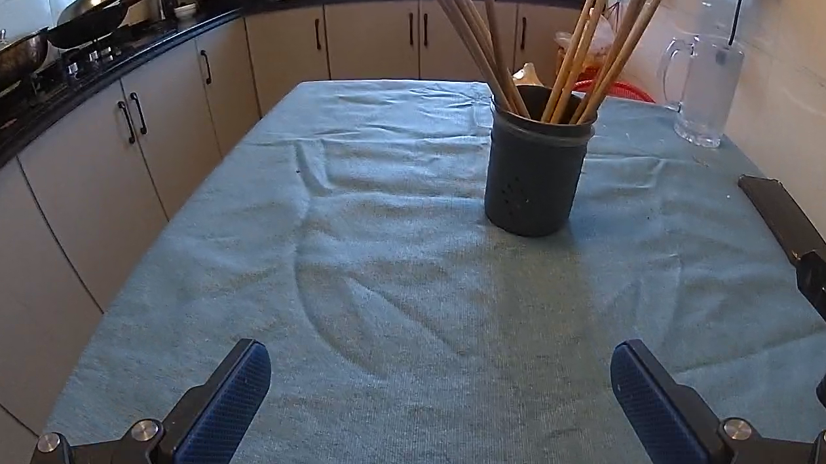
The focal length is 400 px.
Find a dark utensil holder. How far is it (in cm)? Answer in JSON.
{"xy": [534, 160], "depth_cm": 27.6}
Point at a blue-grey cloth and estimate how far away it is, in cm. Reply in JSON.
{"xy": [439, 455], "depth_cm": 18.1}
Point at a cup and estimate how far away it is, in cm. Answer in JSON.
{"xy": [715, 63], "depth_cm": 42.1}
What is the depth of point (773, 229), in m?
0.331
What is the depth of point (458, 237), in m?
0.318
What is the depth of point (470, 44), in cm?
26.0
